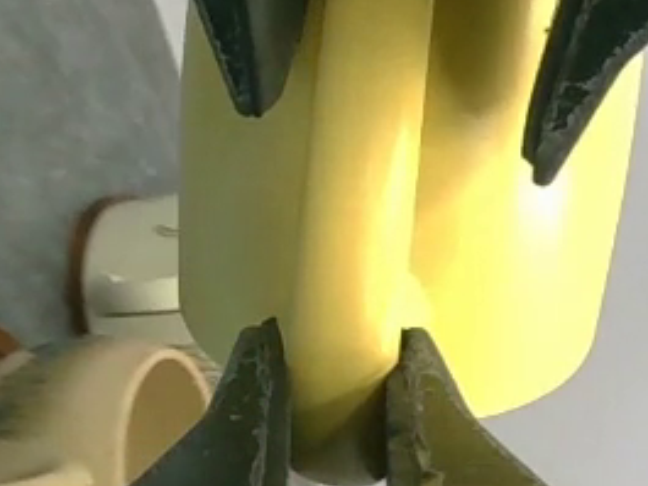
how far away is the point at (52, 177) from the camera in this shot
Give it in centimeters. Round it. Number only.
53

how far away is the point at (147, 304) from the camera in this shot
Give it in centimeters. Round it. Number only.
50

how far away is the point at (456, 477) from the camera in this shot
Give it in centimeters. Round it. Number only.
9

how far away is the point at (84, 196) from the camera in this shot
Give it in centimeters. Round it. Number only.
55

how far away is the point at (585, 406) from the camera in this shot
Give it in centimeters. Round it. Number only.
79

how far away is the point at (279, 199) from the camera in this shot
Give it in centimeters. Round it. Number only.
14

